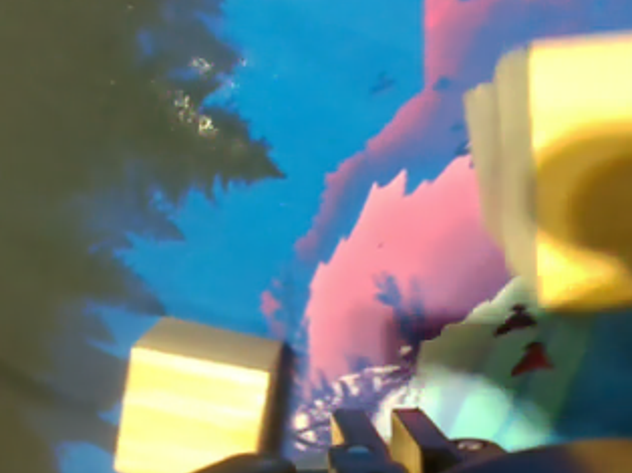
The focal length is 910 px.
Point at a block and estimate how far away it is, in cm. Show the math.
Position in the image: (200, 409)
Opposite edges: (126, 395), (273, 416)
Apparent size = √((273 − 126)² + (416 − 395)²) = 148 px
True size ≈ 6.5 cm
Distance = focal length × true size ÷ apparent size = 910 × 6.5 ÷ 148 = 40.0 cm
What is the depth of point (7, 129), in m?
0.451
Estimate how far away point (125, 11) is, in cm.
43.6
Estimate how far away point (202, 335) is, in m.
0.428
